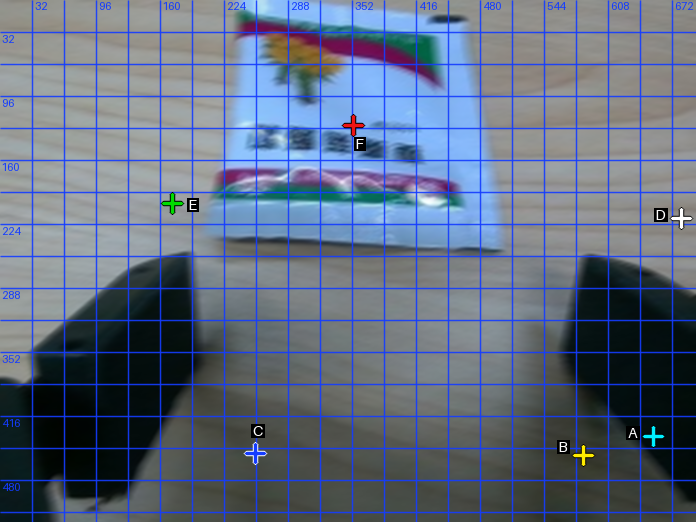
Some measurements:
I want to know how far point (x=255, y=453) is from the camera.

around 3.7 inches

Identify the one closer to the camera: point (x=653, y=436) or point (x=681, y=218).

point (x=653, y=436)

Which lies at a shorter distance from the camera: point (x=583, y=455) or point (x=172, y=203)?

point (x=583, y=455)

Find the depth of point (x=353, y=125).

around 4.9 inches

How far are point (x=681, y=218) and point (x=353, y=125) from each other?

around 3.4 inches

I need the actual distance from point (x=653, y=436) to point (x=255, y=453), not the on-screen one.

around 2.7 inches

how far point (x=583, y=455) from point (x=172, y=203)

around 4.3 inches

